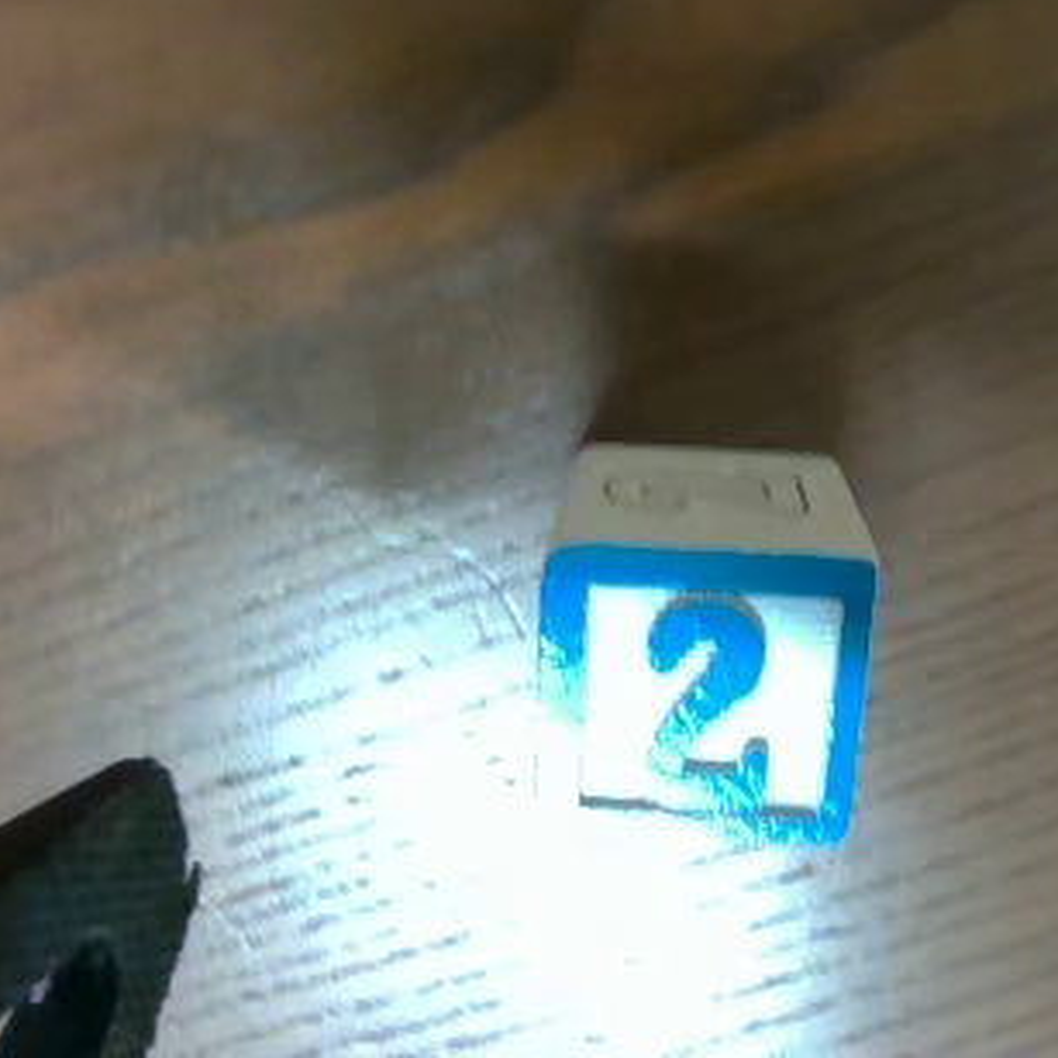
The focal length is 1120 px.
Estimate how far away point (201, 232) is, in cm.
12.1
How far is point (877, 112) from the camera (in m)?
0.118
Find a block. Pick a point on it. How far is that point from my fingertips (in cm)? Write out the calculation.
Where the fingertips would meet: pixel (694, 843), depth ≈ 9.5 cm
Block: pixel (711, 563), depth ≈ 9.9 cm
Forward = object depth - fingertip depth = 9.9 - 9.5 = 0.4 cm
Right of the fingertips ≈ 0.2 cm
Down from the fingertips ≈ -2.3 cm
Distance = sqrt(forward^2 + right^2 + down^2) = sqrt(0.4^2 + 0.2^2 + (-2.3)^2) = 2.3 cm
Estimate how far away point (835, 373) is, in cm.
12.5
